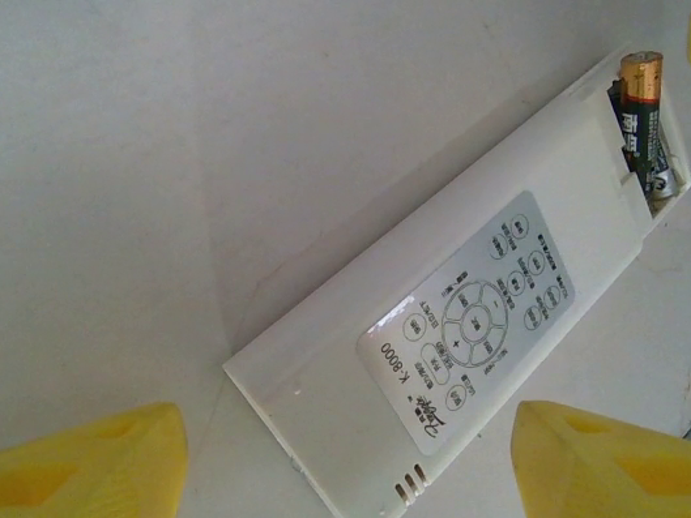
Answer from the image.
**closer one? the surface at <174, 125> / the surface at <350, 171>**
The surface at <174, 125> is nearer.

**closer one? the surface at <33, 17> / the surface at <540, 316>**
The surface at <33, 17> is nearer.

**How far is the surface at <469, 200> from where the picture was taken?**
Its depth is about 12.3 cm.

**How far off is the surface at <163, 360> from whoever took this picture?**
The depth is 10.5 cm.

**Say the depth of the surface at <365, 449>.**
The camera is 11.0 cm from the surface at <365, 449>.

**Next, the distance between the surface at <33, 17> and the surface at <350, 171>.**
Approximately 7.0 cm.

